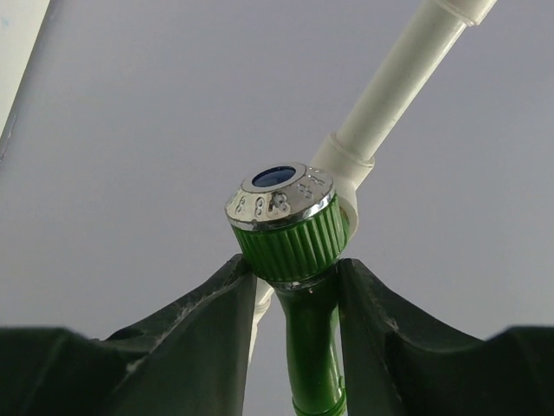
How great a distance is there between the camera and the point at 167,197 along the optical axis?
0.646 meters

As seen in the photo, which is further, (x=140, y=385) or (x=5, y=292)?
(x=5, y=292)

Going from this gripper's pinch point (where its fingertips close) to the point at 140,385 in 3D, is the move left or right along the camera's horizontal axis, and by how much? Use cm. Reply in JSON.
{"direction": "left", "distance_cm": 2.6}

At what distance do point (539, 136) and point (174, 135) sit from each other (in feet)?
2.100

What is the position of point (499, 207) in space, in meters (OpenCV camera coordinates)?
(0.418, -0.001, 0.669)

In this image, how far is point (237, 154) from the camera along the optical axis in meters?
0.633

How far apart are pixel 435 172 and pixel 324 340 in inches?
23.09

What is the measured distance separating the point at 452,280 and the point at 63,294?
0.720 m

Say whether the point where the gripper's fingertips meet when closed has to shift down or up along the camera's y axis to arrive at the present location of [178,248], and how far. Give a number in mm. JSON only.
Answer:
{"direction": "down", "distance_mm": 54}

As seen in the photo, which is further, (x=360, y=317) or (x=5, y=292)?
(x=5, y=292)

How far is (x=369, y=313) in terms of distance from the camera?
0.085 metres

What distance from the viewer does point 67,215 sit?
2.111ft

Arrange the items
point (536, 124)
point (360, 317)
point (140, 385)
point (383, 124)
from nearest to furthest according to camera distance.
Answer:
point (140, 385), point (360, 317), point (383, 124), point (536, 124)

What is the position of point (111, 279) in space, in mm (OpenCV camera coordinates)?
(-294, 127, 685)

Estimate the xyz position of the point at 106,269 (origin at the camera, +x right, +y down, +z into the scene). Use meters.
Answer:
(-0.300, 0.108, 0.678)

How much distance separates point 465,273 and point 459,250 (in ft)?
0.176

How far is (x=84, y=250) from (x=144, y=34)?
0.370 meters

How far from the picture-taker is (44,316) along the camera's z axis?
0.698 metres

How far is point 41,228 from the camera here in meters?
0.647

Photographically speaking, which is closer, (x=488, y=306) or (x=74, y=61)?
(x=74, y=61)

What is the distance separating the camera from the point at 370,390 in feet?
0.269

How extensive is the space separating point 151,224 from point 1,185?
23.4cm

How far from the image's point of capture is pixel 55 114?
0.595 metres

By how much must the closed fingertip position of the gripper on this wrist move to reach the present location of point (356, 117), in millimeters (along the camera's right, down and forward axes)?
(36, -68, 54)

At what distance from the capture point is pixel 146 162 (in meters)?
0.627

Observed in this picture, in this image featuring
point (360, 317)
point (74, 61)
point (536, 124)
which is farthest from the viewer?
point (536, 124)

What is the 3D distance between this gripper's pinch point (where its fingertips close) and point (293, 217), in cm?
4.0
